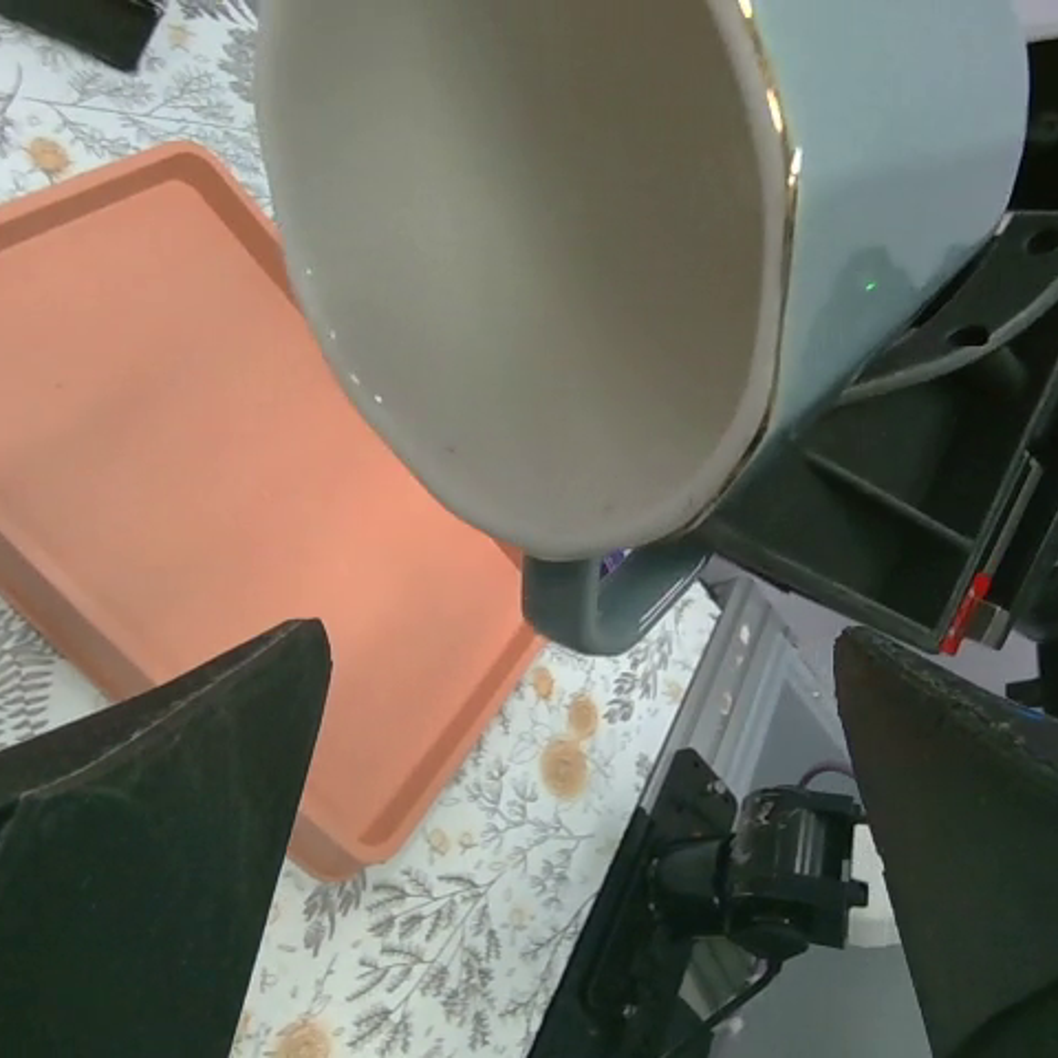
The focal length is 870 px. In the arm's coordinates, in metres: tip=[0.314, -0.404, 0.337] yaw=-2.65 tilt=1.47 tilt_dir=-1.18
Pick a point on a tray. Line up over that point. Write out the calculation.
Tray: at (131, 435)
Going straight down, the gripper lands at: (578, 641)
Gap right in the image ≈ -0.026 m
Gap up in the image ≈ 0.192 m
Image right, in the arm's axes = (cos(yaw), sin(yaw)) = (cos(-2.65), sin(-2.65)) = (-0.882, -0.472)
Image up, in the arm's axes = (-sin(yaw), cos(yaw)) = (0.472, -0.882)
Move = gap right × image right + gap up × image up = -0.026 × (-0.882, -0.472) + 0.192 × (0.472, -0.882) = (0.114, -0.157) m
New position = tip + move = (0.314, -0.404) + (0.114, -0.157) = (0.428, -0.561) m
Distance to move = √(0.114² + (-0.157)²) = 0.194 m
Lined up already (within 0.02 m)? 0.194 ≥ 0.02, so no
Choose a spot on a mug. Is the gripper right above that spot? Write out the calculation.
Mug: at (576, 225)
Going straight down, the gripper lands at: (578, 641)
Gap right in the image ≈ -0.034 m
Gap up in the image ≈ 0.047 m
Image right, in the arm's axes = (cos(yaw), sin(yaw)) = (cos(-2.65), sin(-2.65)) = (-0.882, -0.472)
Image up, in the arm's axes = (-sin(yaw), cos(yaw)) = (0.472, -0.882)
Move = gap right × image right + gap up × image up = -0.034 × (-0.882, -0.472) + 0.047 × (0.472, -0.882) = (0.052, -0.025) m
New position = tip + move = (0.314, -0.404) + (0.052, -0.025) = (0.366, -0.429) m
Distance to move = √(0.052² + (-0.025)²) = 0.058 m
Lined up (within 0.02 m)? 0.058 ≥ 0.02, so no
